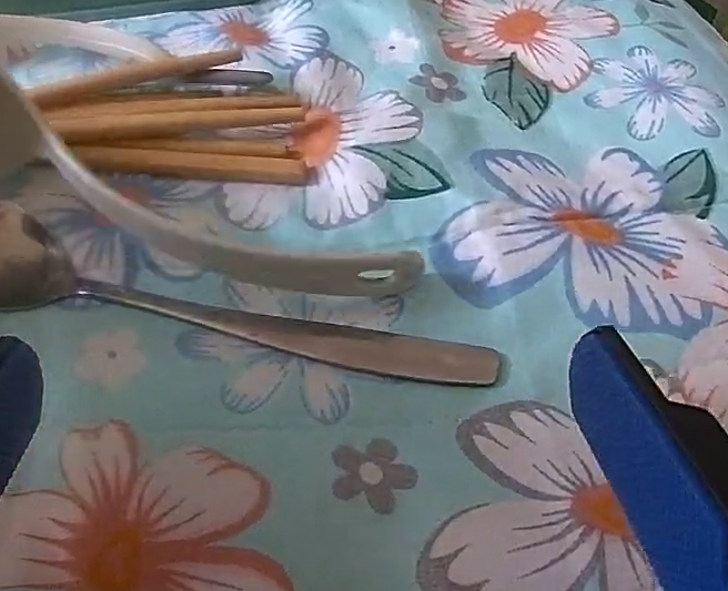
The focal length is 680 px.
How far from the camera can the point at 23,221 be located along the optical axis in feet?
0.593

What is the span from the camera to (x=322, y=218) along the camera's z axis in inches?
7.15

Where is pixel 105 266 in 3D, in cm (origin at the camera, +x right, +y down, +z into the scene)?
(-6.9, -0.6, 17.4)

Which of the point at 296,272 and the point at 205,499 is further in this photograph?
the point at 296,272

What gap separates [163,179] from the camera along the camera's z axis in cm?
19.4

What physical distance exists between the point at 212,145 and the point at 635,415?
147 millimetres

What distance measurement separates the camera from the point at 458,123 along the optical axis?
19.7 cm

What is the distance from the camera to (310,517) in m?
0.130

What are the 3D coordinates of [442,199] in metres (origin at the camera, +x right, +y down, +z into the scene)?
(0.021, -0.025, 0.180)

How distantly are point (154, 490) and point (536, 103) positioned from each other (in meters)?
0.160

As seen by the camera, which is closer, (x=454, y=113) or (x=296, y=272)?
(x=296, y=272)

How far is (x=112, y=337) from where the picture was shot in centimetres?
16.0

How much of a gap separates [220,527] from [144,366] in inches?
1.82

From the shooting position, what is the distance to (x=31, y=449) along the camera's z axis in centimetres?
13.8

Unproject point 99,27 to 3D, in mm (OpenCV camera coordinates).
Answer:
(-98, -97, 224)

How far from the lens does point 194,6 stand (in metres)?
0.252

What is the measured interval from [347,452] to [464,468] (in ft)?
0.079

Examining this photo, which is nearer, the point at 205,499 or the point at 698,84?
the point at 205,499

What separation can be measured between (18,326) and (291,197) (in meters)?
0.082

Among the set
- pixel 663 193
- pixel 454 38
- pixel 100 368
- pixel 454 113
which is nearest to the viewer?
pixel 100 368

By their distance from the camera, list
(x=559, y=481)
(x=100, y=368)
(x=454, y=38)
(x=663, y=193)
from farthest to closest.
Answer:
(x=454, y=38) → (x=663, y=193) → (x=100, y=368) → (x=559, y=481)

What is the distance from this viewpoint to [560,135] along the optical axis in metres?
0.197

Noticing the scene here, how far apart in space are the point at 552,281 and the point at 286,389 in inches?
2.68
